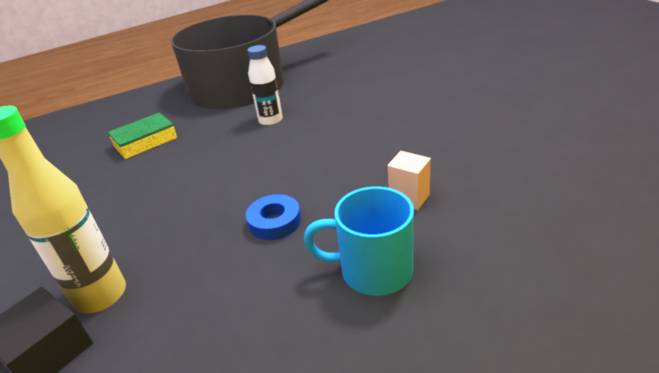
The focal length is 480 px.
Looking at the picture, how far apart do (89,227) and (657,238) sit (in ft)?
2.005

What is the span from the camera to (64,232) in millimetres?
470

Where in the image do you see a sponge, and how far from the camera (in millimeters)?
(142,135), 795 millimeters

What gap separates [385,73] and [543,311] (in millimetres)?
613

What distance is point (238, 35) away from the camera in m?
1.021

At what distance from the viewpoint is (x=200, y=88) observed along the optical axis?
0.895 metres

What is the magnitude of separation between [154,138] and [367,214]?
444mm

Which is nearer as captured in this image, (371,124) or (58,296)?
(58,296)

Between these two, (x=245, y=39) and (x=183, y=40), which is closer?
(x=183, y=40)

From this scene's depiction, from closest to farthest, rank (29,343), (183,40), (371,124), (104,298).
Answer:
(29,343)
(104,298)
(371,124)
(183,40)

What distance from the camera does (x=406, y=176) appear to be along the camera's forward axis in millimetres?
595

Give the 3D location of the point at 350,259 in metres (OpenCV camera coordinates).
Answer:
(0.021, 0.075, 0.496)

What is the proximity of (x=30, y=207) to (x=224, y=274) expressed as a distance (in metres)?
0.208

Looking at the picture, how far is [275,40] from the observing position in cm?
91.3

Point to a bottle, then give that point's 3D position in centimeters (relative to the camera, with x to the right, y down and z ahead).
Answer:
[263, 86], at (-10.9, -16.6, 80.0)

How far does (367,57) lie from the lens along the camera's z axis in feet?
3.430

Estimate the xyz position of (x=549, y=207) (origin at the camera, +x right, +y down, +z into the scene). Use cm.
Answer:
(27.2, 2.5, 59.5)

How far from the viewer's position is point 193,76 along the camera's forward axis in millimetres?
886

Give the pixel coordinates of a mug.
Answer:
(371, 253)

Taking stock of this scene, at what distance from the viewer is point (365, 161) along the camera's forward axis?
71.9 centimetres
